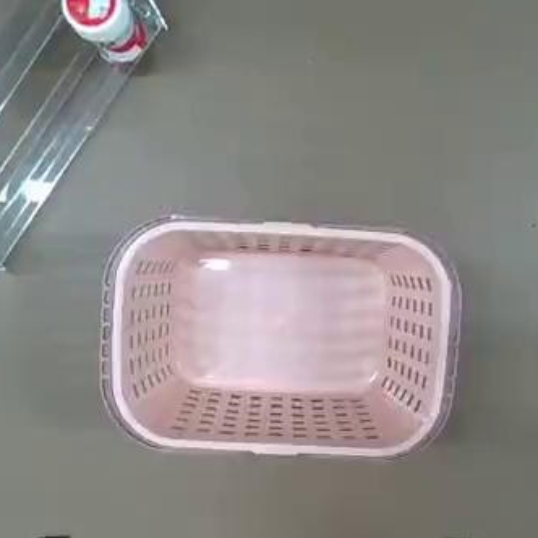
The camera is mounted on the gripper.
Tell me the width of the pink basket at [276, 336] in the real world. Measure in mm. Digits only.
196

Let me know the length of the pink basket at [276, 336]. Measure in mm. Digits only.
296

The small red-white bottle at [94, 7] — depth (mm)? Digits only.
549

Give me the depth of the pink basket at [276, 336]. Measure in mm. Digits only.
701

